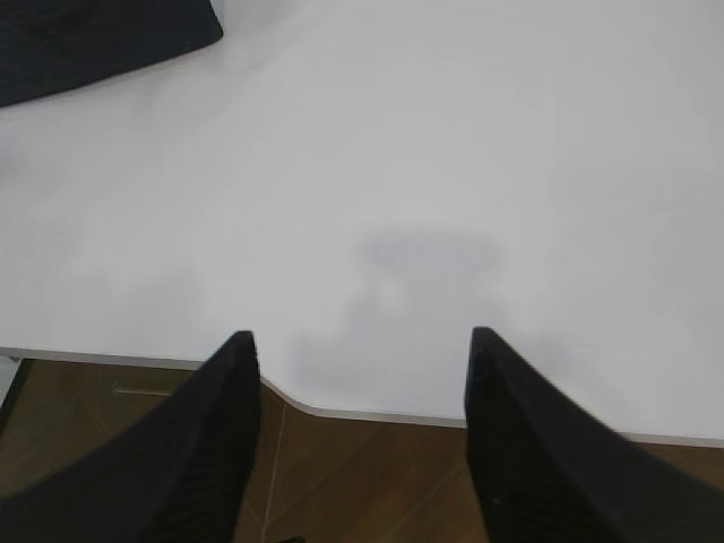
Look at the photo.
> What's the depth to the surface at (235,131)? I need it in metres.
Approximately 0.472 metres
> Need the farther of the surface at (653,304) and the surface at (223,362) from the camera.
The surface at (653,304)
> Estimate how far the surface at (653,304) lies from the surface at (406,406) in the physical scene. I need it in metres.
Approximately 0.183 metres
